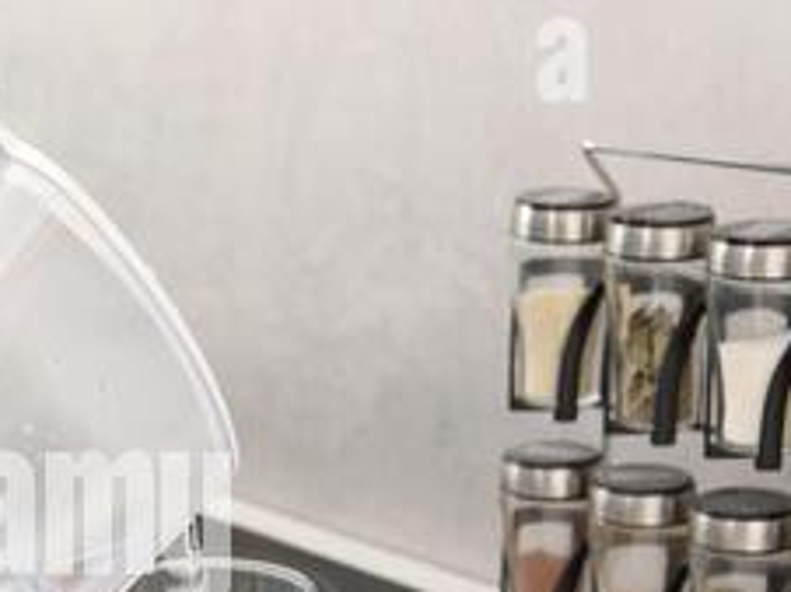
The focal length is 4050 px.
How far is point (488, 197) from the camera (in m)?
1.927
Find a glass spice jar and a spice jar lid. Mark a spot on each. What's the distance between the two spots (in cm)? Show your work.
Glass spice jar: pixel (761, 338), depth ≈ 168.0 cm
Spice jar lid: pixel (659, 232), depth ≈ 170.7 cm
Offset across the image ≈ 5.9 cm
Depth offset = 170.7 - 168.0 = 2.7 cm
Total distance = √(offset across the image² + depth offset²) = √(5.9² + 2.7²) = 6.5 cm
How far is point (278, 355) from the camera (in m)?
2.095
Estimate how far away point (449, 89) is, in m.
1.932
